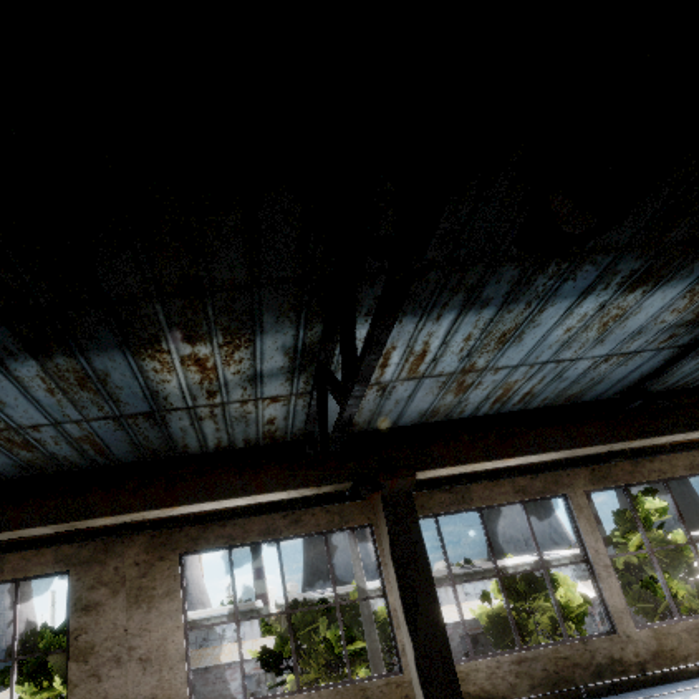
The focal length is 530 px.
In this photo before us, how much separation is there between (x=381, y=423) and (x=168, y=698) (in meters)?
6.28

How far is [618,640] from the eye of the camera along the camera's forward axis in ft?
32.6

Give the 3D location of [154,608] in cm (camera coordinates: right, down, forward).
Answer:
(-351, 466, 887)

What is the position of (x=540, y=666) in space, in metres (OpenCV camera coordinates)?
(3.37, 5.70, 9.50)

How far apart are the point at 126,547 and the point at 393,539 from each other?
5304mm

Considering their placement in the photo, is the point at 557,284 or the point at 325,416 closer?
the point at 557,284

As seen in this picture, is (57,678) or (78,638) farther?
(57,678)

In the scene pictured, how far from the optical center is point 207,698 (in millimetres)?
25634

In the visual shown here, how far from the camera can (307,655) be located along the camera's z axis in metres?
22.6

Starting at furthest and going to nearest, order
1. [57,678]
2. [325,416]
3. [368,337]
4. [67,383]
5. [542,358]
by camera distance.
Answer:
[57,678] > [542,358] > [325,416] > [67,383] > [368,337]

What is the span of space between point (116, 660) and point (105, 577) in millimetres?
1406

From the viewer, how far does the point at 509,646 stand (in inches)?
954

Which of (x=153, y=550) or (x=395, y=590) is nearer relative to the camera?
(x=395, y=590)

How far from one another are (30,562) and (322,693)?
5737 millimetres

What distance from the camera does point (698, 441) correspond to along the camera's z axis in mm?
12065

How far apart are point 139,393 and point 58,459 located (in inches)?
121

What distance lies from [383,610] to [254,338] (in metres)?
22.3

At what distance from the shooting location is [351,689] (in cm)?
881

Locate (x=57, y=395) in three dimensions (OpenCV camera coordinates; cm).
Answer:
(-418, 66, 712)

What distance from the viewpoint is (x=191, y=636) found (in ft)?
194

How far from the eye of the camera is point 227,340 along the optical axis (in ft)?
22.4

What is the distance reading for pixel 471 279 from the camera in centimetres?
683

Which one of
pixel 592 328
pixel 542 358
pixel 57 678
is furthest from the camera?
pixel 57 678
